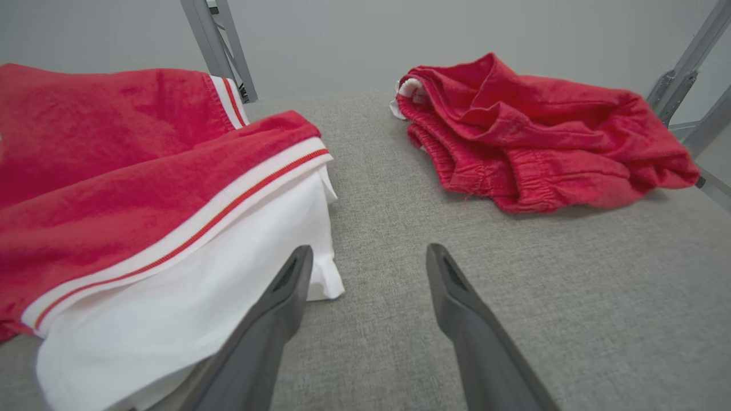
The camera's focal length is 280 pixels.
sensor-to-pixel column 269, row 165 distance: 14.4 cm
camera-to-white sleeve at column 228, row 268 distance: 12.2 cm
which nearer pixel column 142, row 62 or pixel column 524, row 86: pixel column 524, row 86
